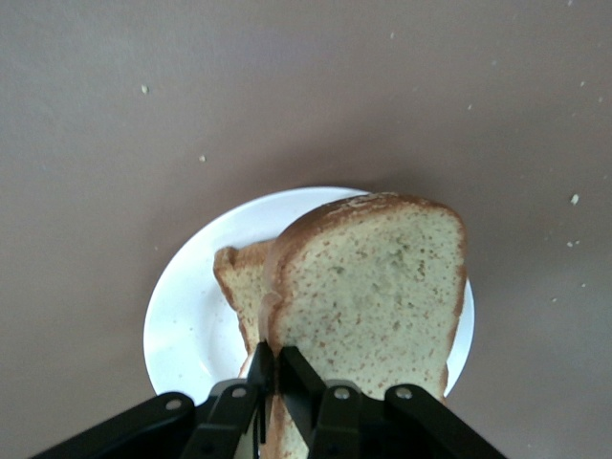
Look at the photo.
- Is there a plate in this image?
- Yep.
- From this vantage point, how far off is the surface at [213, 395], in centimetres? A rough figure will do.
- 12 centimeters.
